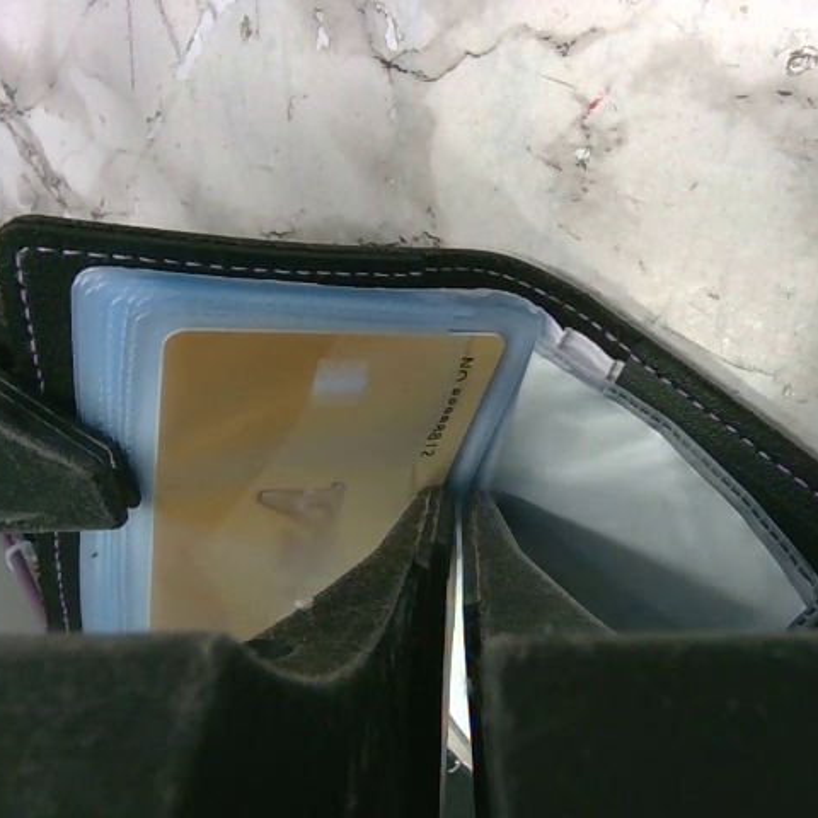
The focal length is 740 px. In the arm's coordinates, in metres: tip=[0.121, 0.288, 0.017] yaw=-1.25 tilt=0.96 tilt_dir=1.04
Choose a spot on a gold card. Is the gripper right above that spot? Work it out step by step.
Gold card: pixel (312, 418)
Spot straight below the gripper: (482, 499)
Offset right in the picture ≈ -0.002 m
Offset up in the picture ≈ 0.023 m
Picture right, in the arm's axes = (cos(yaw), sin(yaw)) = (cos(-1.25), sin(-1.25)) = (0.315, -0.949)
Picture up, in the arm's axes = (-sin(yaw), cos(yaw)) = (0.949, 0.315)
Move = offset right · picture right + offset up · picture up = -0.002 · (0.315, -0.949) + 0.023 · (0.949, 0.315) = (0.021, 0.009) m
New position = tip + move = (0.121, 0.288) + (0.021, 0.009) = (0.142, 0.297) m
Distance to move = √(0.021² + 0.009²) = 0.023 m
Lined up (within 0.02 m)? 0.023 ≥ 0.02, so no
